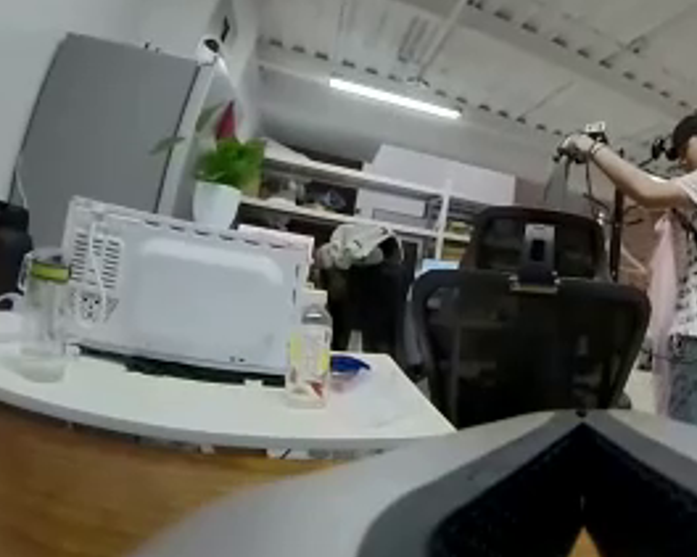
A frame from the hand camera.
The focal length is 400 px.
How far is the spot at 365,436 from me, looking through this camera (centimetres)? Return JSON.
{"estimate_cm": 56.5}
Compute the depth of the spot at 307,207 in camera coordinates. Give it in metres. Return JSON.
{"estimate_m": 3.701}
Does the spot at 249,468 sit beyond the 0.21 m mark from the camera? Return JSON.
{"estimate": true}
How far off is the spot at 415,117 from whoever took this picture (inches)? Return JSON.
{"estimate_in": 150.5}
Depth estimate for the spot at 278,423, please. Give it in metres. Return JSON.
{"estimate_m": 0.599}
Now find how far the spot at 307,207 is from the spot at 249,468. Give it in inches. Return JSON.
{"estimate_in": 130.2}
